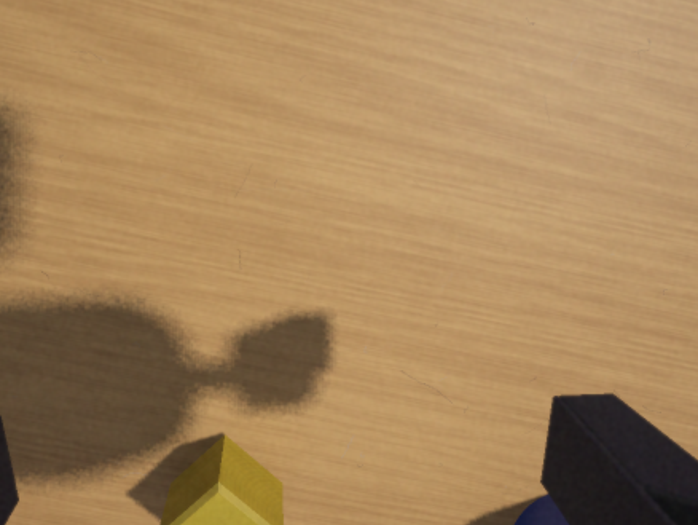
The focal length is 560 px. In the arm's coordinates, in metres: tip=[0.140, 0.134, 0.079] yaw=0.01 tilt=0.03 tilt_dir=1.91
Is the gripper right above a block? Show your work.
Block: at (223, 503)
Where the gripper would land: (276, 306)
Error right in the image ≈ -0.015 m
Error up in the image ≈ -0.045 m
Image right, in the arm's axes = (cos(yaw), sin(yaw)) = (cos(0.01), sin(0.01)) = (1.000, 0.010)
Image up, in the arm's axes = (-sin(yaw), cos(yaw)) = (-0.010, 1.000)
Move = error right * image right + error up * image up = -0.015 * (1.000, 0.010) + (-0.045) * (-0.010, 1.000) = (-0.015, -0.045) m
Goal = tip + move = (0.140, 0.134) + (-0.015, -0.045) = (0.125, 0.089) m
Distance to move = sqrt((-0.015)^2 + (-0.045)^2) = 0.047 m
Lined up (within 0.02 m)? 0.047 >= 0.02, so no
